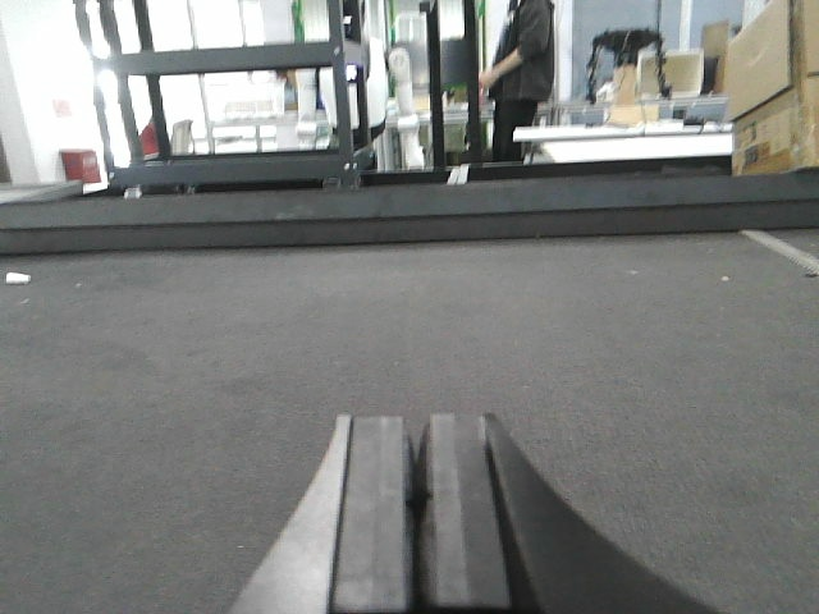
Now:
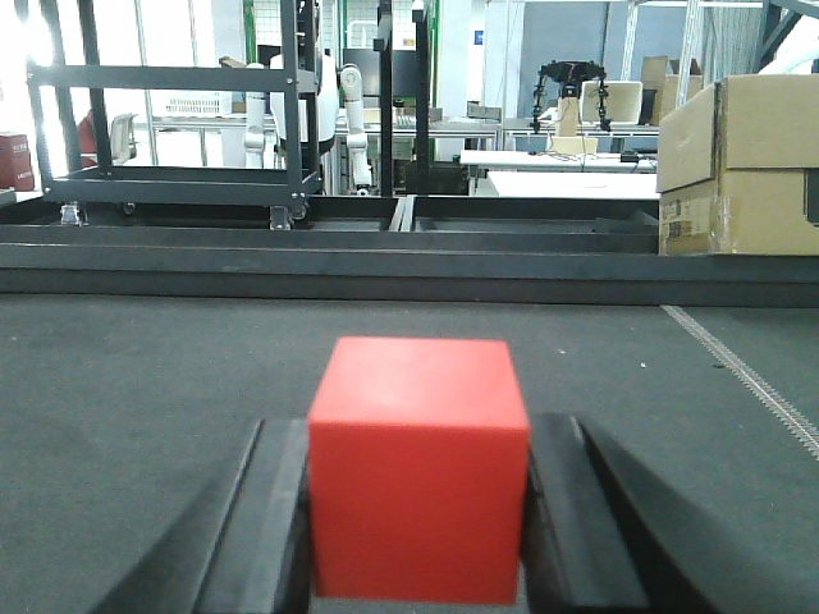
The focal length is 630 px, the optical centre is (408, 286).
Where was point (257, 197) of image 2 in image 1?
[310, 169]
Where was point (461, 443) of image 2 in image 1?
out of view
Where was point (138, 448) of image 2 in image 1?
[197, 363]
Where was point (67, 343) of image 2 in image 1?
[128, 287]
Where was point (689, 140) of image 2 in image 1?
[762, 54]
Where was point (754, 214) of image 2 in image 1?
out of view
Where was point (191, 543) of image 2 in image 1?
on the gripper
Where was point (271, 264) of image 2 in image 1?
[325, 209]
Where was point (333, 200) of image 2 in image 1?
[386, 175]
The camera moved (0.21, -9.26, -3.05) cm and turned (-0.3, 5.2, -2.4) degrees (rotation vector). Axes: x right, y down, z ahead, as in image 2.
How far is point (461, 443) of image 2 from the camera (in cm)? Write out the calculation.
Same point in image 1: out of view, so can't triangulate
Estimated depth ≈ 8.9 cm
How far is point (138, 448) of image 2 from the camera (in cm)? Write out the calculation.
Same point in image 1: (197, 363)
Lens distortion: small
With the camera's turn undone = (197, 363) rotated by (0.3, -5.2, 2.4) degrees = (128, 352)
Parallax in y = 352 - 448 = -96 px
Pixels from centre = 352 - 286 = 66 px
Depth = (focal length · move down - pixels from centre · move ahead) / parallax = (630 · (-9.26) - 66 · (-3.05)) / (-96) = (-5833.8 - (-201.3)) / (-96) = -5632.5 / (-96) = 58.7 cm
